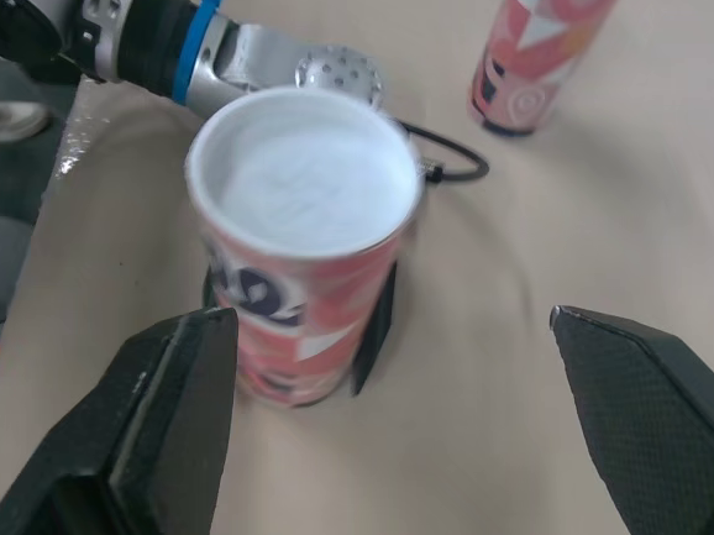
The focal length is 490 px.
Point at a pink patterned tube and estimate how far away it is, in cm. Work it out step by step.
Location: (549, 21)
Edge pixels: (497, 18), (575, 65)
Size in the image = √((575 − 497)² + (65 − 18)²) = 91 px
True size ≈ 5.9 cm
Distance = focal length × true size / size in the image = 490 × 5.9 / 91 = 31.8 cm
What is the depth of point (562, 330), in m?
0.100
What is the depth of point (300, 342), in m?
0.167
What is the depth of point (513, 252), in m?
0.310
